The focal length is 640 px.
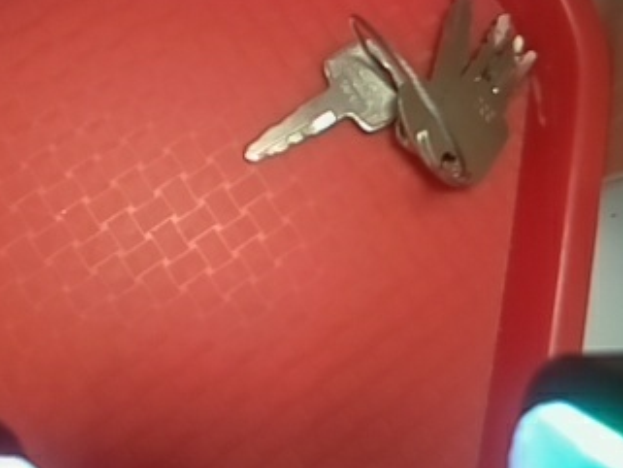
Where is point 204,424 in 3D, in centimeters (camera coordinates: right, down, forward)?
(-2.7, 4.8, 16.0)

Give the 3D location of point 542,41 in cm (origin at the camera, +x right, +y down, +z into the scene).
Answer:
(6.7, -5.6, 18.6)

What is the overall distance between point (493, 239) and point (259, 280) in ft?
0.22

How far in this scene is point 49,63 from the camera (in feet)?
0.53

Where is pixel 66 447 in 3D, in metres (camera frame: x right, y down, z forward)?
(-0.059, 0.052, 0.152)

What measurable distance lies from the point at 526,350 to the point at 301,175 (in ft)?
0.25

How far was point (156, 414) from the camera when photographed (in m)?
0.16

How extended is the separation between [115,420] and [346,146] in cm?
9.3

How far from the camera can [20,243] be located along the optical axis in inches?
6.12

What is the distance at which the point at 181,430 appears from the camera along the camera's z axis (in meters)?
0.16

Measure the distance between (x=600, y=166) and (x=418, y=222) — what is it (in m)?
0.05

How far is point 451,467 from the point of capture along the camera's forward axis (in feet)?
0.56

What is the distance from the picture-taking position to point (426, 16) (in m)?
0.19

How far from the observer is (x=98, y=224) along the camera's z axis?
16.0 cm

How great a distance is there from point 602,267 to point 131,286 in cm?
13.7

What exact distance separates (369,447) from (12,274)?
0.10m

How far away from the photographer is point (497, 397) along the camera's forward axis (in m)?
0.17

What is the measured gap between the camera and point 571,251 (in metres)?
0.17
